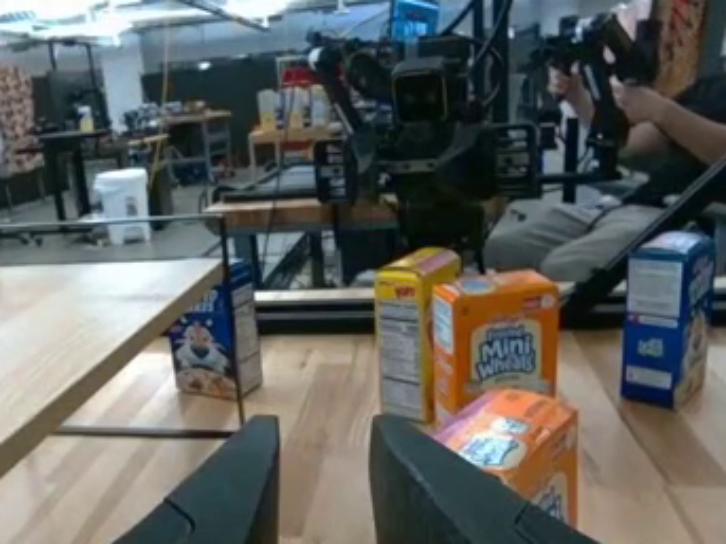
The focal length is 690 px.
Could you tell me whether the blue cereal box at (x=672, y=267) would fit into a gap 6 inches wide?
(A) Yes
(B) No
-> (A) Yes
How long is the blue cereal box at (x=672, y=267), measured along its longest visible side?
(A) 1.3 inches
(B) 5.2 inches
(C) 10.4 inches
(D) 2.6 inches
-> (B) 5.2 inches
How far away from the viewer does the blue cereal box at (x=672, y=267) sit?
(A) 19.7 inches
(B) 37.9 inches
-> (A) 19.7 inches
